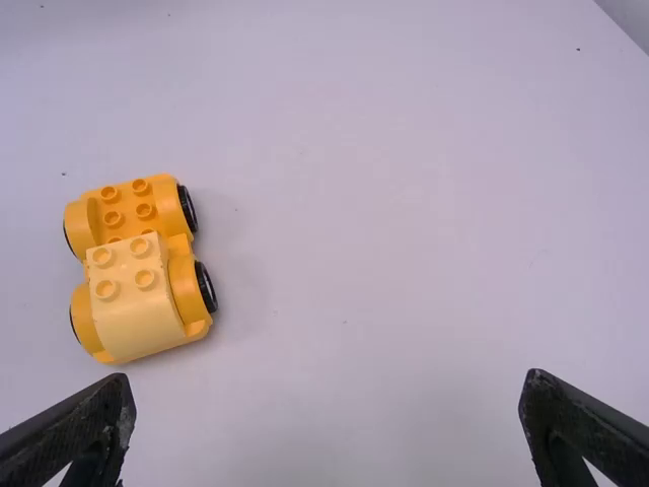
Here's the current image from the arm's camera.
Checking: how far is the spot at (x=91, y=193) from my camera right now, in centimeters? Maybe 21 cm.
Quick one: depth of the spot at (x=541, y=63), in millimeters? 304 mm, roughly.
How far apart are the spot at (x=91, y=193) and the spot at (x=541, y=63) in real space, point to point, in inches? 13 in
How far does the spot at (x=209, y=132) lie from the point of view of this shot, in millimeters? Estimated at 259 mm.
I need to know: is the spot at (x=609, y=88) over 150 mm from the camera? yes
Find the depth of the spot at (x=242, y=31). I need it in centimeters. Somewhere near 30 cm.
